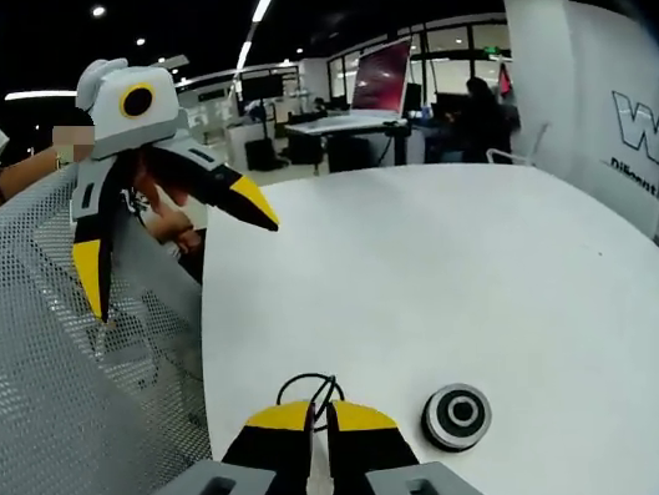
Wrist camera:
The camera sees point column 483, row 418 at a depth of 107 mm.
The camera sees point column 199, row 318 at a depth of 230 mm.
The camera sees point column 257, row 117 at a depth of 3243 mm.
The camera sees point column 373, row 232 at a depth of 329 mm.
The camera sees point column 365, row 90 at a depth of 715 mm.
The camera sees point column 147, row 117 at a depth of 143 mm.
